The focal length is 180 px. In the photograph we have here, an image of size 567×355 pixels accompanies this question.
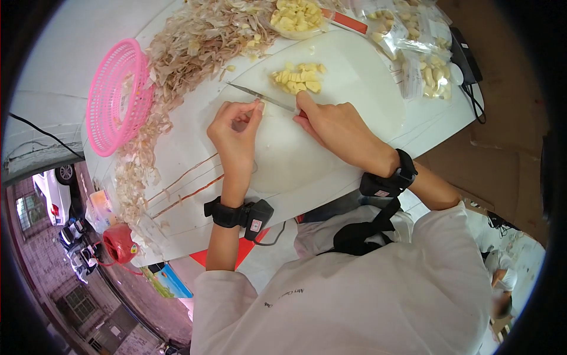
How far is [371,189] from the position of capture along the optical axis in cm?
25.1

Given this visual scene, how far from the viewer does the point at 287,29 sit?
0.654ft

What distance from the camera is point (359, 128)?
20.4 cm

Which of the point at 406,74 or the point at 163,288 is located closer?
the point at 406,74

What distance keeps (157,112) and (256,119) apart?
0.715ft

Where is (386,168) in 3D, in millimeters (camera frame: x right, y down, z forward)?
(140, -12, 207)

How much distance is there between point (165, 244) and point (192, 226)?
10.7 cm

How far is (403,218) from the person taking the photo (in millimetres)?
390

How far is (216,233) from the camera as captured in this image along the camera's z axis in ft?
0.937

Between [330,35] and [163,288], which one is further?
[163,288]

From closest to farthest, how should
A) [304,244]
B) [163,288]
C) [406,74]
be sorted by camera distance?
[406,74] → [304,244] → [163,288]

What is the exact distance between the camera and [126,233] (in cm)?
34.7

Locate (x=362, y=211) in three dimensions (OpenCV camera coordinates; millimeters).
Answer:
(202, 83, 401)

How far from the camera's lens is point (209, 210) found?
0.258 m

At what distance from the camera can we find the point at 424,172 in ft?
0.685

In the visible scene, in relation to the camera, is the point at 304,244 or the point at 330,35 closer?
the point at 330,35

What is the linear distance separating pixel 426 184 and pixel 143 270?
1.411 meters

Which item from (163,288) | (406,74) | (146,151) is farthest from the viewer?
(163,288)

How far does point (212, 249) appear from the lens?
297 mm

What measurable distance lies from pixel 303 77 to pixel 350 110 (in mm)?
90

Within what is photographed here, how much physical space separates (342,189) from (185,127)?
30.2 cm

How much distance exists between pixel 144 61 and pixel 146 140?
171 millimetres

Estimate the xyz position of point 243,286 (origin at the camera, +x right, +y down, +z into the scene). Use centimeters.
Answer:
(-6.6, 20.3, 29.1)
